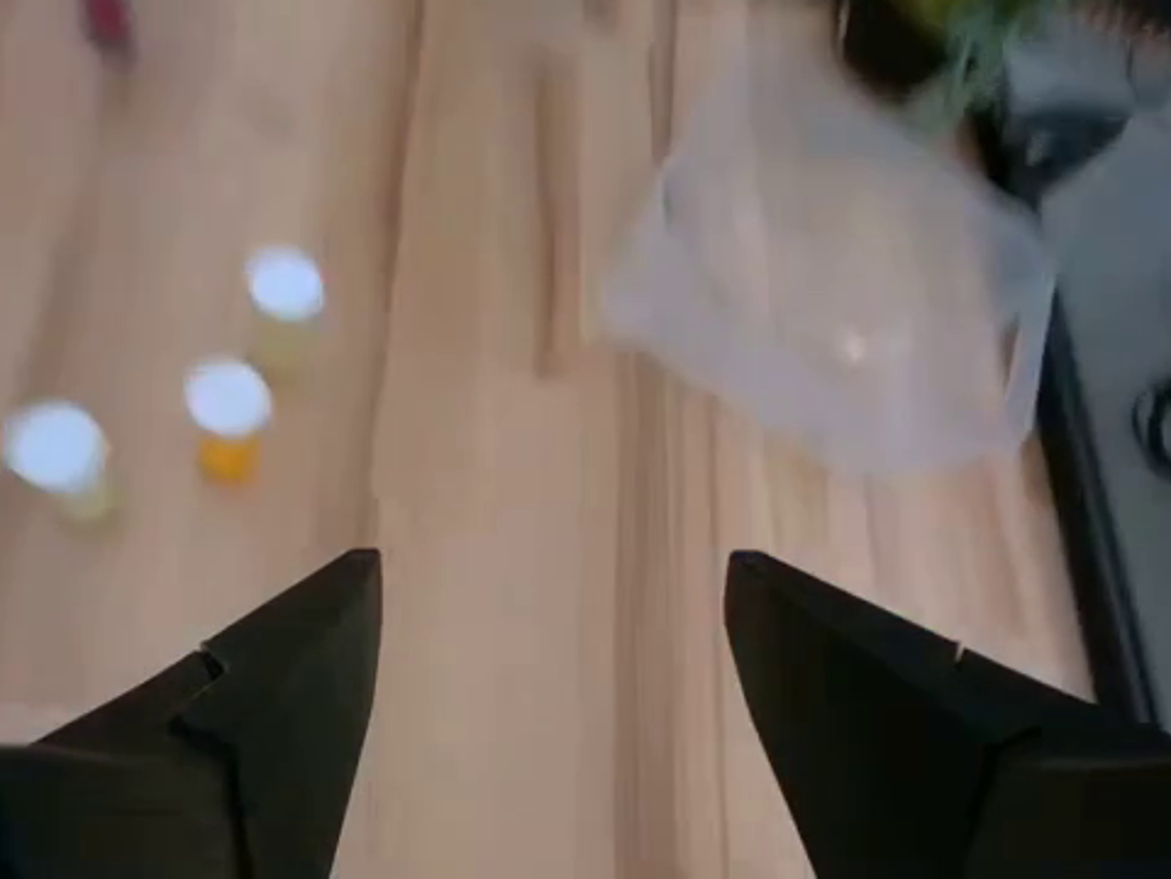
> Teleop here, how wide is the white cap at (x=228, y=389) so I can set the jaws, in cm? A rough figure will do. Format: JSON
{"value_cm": 3}
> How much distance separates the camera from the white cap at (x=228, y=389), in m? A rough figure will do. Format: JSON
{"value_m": 0.27}
